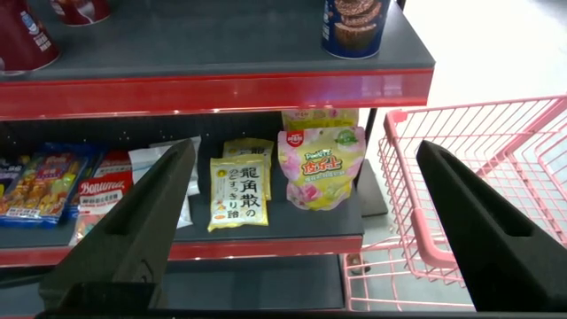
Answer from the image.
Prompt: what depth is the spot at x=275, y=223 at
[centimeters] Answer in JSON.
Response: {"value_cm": 67.5}

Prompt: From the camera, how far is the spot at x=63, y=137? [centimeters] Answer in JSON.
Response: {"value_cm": 78.6}

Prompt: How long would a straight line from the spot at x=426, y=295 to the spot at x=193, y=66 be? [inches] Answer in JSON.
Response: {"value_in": 45.0}

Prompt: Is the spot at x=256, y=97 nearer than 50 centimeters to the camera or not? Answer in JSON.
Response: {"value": true}

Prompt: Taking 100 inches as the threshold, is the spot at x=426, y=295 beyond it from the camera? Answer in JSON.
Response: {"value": false}

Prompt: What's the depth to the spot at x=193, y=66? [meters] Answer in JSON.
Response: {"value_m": 0.307}

